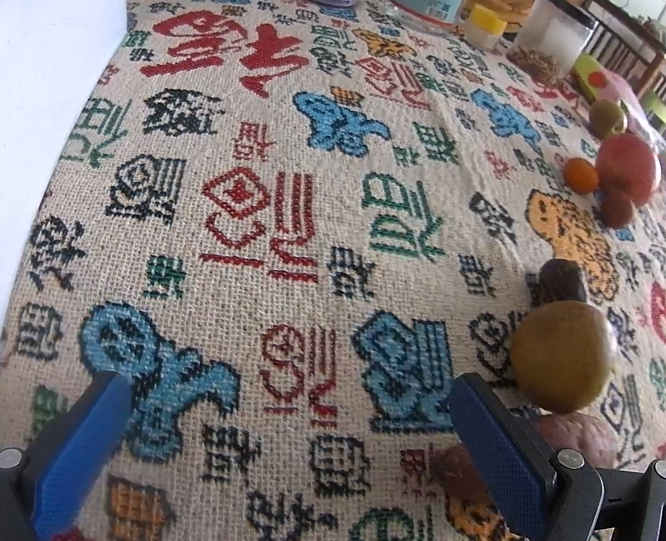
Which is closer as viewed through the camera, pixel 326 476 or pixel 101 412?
pixel 101 412

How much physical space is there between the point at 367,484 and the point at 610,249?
9.94 inches

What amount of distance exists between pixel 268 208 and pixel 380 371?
0.283 ft

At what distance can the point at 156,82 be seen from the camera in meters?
0.201

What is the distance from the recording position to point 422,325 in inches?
6.42

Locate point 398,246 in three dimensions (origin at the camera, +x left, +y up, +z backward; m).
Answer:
(-0.031, 0.011, -0.183)

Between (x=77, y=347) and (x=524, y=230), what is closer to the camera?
(x=77, y=347)

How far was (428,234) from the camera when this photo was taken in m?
0.193

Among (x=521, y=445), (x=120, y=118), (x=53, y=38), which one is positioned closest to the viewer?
(x=521, y=445)

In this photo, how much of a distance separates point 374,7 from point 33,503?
1.591 ft

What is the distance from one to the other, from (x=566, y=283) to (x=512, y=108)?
0.221 m

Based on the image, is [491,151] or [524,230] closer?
[524,230]

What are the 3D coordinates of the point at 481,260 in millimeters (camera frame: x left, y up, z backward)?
(-78, 5, -194)

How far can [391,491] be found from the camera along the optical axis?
0.122 metres

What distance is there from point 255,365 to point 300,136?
0.425ft

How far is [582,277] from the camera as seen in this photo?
0.554ft

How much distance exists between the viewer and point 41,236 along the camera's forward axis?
5.18 inches

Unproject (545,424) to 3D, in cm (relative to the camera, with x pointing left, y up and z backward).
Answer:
(-7.8, -5.5, -11.9)

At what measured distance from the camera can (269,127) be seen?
0.203m

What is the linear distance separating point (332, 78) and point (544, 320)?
0.206 meters

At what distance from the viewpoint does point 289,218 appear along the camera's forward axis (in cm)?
17.4

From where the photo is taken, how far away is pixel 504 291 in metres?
0.187

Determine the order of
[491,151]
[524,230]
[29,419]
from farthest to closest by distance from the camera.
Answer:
[491,151] → [524,230] → [29,419]
